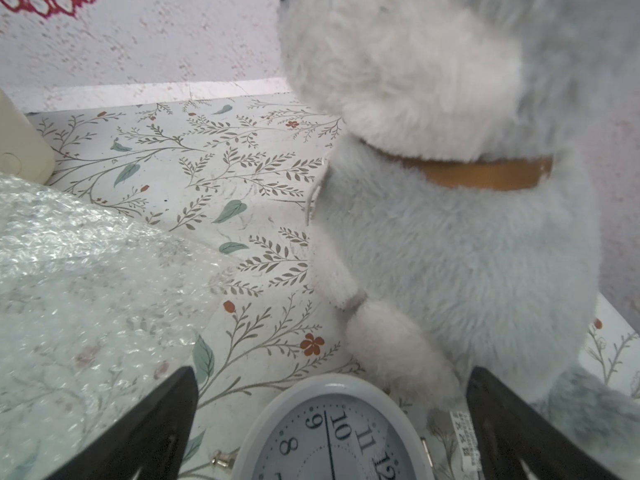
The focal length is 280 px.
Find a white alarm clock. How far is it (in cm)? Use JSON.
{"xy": [332, 430], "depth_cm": 12.4}
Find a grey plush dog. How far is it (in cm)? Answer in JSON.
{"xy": [467, 75], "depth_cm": 6.4}
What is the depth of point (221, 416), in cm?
15.7
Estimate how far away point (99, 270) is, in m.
0.208
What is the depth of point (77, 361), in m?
0.170
